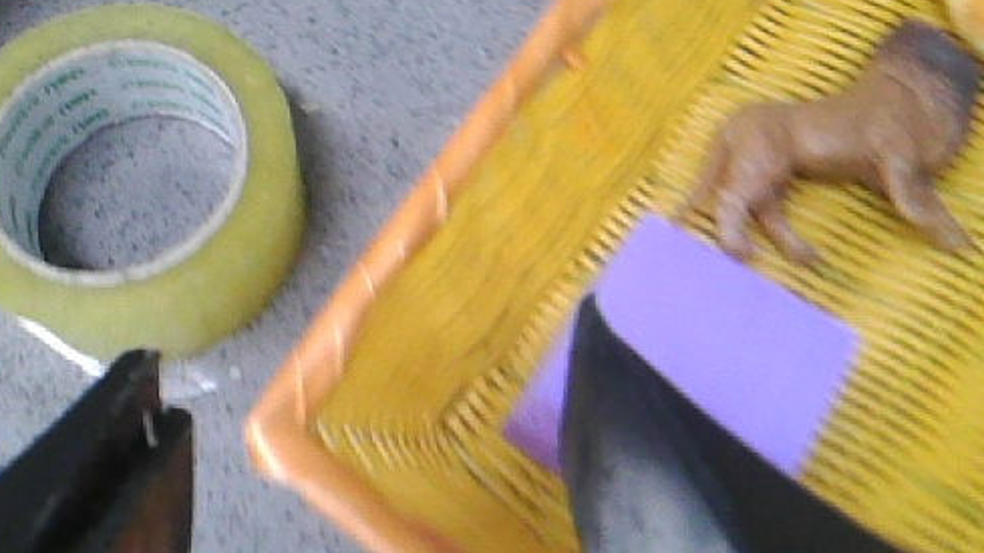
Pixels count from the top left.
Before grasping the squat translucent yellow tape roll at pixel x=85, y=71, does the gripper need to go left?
Yes.
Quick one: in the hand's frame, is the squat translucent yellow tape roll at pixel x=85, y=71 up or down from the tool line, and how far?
Down 2.1 centimetres.
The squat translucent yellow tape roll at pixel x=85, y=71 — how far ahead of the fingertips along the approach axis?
~21.5 centimetres.
